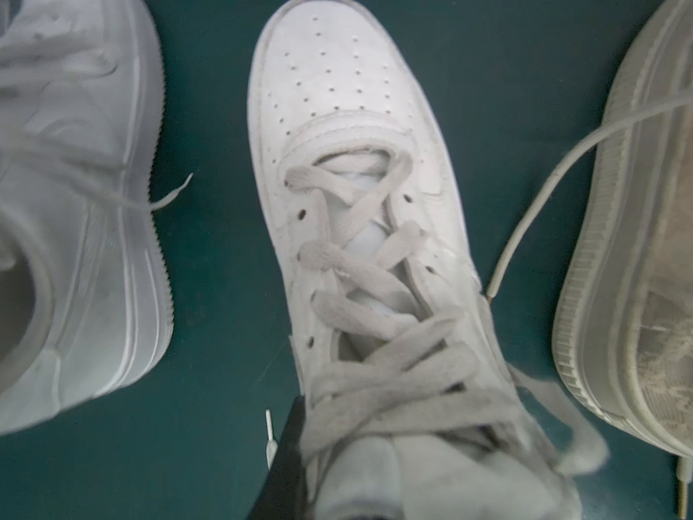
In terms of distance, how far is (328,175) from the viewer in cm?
11.4

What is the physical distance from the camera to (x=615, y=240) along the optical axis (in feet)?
0.50

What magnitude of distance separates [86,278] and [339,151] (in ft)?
0.45

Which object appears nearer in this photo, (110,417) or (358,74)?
(358,74)

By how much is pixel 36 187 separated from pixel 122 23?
11.3 centimetres

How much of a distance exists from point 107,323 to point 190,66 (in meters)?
0.17

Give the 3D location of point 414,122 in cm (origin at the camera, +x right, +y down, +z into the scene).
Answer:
(3.1, -6.0, 13.8)

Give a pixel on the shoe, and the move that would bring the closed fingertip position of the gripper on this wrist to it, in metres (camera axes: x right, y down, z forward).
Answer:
(357, 216), offset (0.012, -0.063, 0.013)

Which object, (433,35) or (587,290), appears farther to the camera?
(433,35)

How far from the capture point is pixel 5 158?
4.25 inches

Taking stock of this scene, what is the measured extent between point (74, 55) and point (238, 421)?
0.23 metres

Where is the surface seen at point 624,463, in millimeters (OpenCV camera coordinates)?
(152, 105, 177)

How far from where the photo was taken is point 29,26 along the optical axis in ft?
0.44

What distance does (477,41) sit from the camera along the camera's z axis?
18.5 centimetres

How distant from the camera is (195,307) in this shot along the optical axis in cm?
19.8

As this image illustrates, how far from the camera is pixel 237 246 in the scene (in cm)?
19.5

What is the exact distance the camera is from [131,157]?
0.547ft

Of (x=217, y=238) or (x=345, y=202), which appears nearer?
(x=345, y=202)
